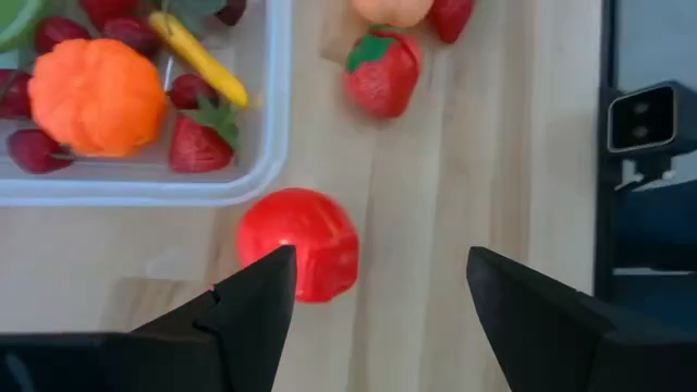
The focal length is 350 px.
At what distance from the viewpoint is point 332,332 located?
0.682 ft

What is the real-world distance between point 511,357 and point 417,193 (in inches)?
6.07

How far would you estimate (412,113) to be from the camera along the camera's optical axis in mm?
235

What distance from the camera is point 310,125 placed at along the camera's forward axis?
0.701ft

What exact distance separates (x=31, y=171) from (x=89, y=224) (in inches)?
1.35

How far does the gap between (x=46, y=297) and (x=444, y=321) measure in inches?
8.66

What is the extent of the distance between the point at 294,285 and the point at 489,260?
0.179ft

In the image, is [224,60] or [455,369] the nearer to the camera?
[224,60]

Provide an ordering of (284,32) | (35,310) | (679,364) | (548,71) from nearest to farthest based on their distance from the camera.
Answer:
(679,364)
(35,310)
(284,32)
(548,71)

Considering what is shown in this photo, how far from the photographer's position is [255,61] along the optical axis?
20.6 cm

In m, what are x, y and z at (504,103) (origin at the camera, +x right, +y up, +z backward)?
(0.113, 0.071, -0.259)

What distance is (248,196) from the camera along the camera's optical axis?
0.652ft

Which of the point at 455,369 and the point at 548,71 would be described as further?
the point at 548,71

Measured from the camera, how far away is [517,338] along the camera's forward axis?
3.16 inches

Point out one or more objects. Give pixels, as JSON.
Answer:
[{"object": "red ball", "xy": [300, 242]}]

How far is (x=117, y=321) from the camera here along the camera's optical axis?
0.176 m

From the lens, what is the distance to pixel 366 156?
0.731 feet

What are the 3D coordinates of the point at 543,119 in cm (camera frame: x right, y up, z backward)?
(14.8, 6.3, -26.9)
